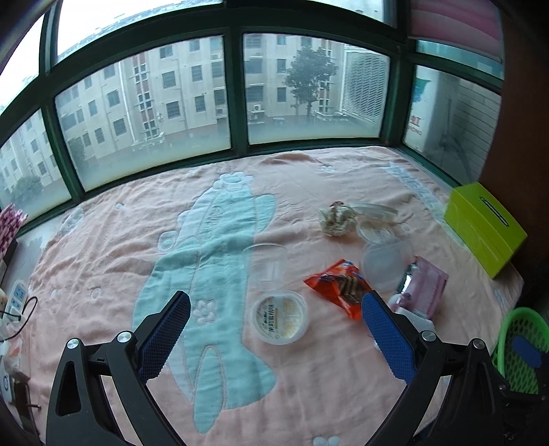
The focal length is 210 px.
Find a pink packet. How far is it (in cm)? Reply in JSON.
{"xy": [424, 286], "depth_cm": 21.9}
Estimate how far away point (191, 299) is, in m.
0.277
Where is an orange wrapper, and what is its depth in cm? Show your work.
Pixel: (338, 286)
Edges: (330, 302), (357, 267)
Span in pixels = √((357 − 330)² + (302 − 267)²) = 44 px
Physical span ≈ 5.9 cm
Distance from the camera = focal length × physical span ÷ span in pixels = 210 × 5.9 ÷ 44 = 28.2 cm
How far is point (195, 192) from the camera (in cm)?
47.8
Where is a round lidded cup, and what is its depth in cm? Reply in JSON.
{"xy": [280, 316], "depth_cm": 23.6}
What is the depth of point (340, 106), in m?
0.628
